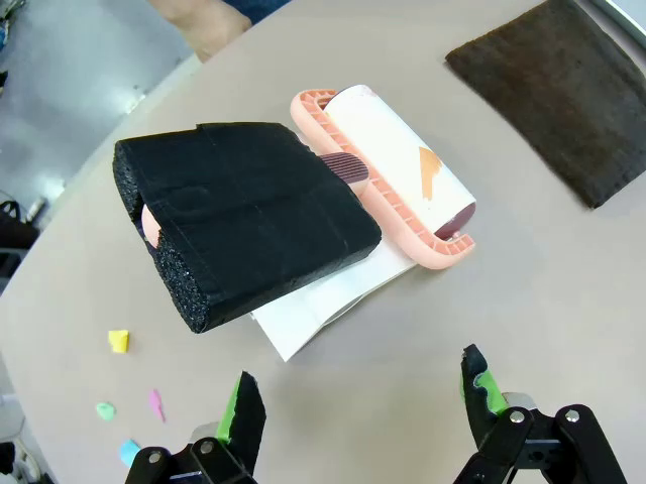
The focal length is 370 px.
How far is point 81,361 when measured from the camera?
23.6 cm

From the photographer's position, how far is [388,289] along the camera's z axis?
23.8 cm

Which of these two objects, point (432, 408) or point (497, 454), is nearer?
point (497, 454)

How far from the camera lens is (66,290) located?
0.248 metres

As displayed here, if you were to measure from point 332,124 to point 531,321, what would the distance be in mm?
191

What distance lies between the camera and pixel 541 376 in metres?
0.218

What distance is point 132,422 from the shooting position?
226 millimetres

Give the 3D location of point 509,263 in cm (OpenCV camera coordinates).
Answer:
(13.8, 1.0, 23.6)

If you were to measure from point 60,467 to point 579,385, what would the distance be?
0.427m

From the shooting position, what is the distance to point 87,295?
0.810 ft

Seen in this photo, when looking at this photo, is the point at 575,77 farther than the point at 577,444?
Yes

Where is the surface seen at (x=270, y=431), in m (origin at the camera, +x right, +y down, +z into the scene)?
(-0.030, 0.120, 0.222)

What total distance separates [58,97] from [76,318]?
1.122 metres

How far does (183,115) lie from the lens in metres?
0.275

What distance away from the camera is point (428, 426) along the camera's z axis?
21.7 centimetres

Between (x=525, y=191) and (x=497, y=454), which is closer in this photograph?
(x=497, y=454)

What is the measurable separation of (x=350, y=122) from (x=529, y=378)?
0.211 m

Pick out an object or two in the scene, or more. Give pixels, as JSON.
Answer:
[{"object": "black foam handle", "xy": [241, 221]}]
